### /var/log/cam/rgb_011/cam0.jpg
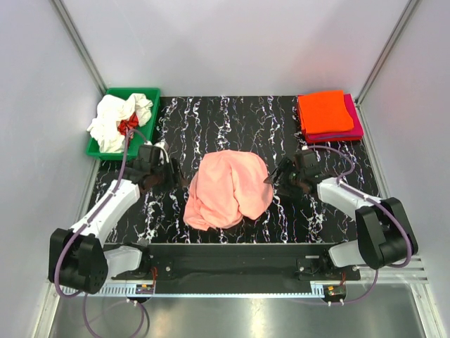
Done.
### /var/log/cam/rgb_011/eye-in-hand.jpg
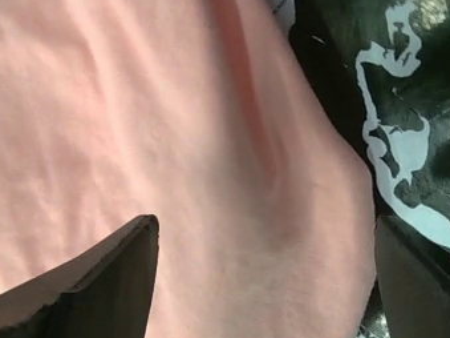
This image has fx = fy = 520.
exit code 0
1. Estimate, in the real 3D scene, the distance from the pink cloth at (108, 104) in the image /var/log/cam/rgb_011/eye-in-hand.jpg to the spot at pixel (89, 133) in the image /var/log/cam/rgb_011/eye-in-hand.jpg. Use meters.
About 0.026m.
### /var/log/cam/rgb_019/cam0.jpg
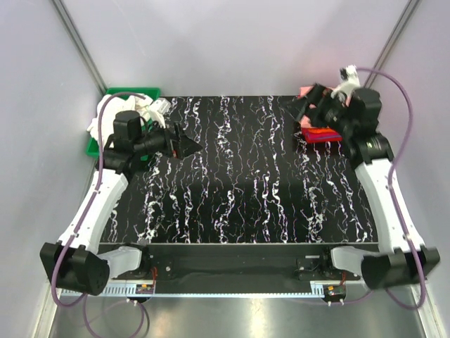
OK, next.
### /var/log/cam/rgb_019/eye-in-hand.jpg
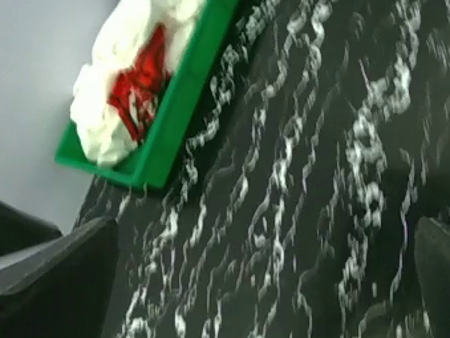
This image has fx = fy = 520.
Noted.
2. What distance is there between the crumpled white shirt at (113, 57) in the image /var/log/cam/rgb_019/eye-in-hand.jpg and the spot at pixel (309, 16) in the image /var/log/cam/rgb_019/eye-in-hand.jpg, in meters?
About 0.322m.
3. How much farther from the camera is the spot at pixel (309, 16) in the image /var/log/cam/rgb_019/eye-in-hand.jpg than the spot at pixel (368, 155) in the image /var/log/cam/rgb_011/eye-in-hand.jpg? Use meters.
0.539m.
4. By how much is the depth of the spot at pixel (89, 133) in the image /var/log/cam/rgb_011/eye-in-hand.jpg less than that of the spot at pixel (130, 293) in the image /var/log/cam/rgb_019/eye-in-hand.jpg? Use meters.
0.524m.
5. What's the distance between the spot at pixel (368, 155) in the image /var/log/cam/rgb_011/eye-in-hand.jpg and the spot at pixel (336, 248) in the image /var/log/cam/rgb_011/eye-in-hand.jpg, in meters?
About 0.033m.
